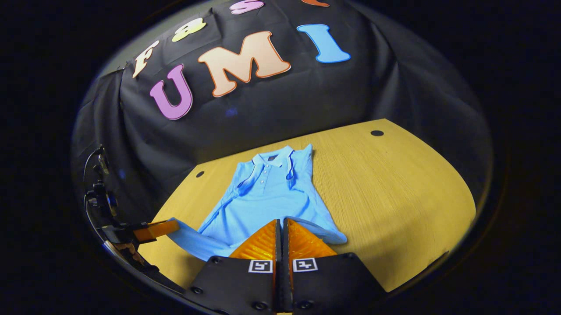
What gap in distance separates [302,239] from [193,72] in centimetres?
74.7

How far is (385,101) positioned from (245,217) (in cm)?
84.3

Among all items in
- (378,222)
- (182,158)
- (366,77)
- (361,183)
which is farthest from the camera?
(182,158)

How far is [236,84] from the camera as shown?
0.48m

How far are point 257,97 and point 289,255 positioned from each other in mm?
597

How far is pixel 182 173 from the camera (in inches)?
25.22

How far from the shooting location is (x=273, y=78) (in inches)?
18.91

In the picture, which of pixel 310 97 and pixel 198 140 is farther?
pixel 198 140

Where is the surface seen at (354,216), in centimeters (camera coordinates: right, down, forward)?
(14.6, 12.5, 22.7)

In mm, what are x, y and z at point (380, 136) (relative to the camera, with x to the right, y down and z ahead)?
(378, -107, 426)

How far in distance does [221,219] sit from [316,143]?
442 mm

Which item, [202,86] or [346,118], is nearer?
[202,86]

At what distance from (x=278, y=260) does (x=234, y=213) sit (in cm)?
29.3

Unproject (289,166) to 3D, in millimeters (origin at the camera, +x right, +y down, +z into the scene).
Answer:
(26, 19, 436)

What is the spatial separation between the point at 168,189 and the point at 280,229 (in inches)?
34.15

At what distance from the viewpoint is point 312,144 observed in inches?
21.18

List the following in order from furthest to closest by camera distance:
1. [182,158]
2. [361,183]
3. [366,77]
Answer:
[182,158] → [366,77] → [361,183]

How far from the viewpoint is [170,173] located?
23.73 inches

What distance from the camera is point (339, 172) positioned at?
1.157 ft

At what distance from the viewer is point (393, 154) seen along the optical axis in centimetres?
32.3

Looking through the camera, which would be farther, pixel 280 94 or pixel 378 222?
pixel 280 94

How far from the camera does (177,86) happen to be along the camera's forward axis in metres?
0.42

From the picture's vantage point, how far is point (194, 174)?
62.8 cm
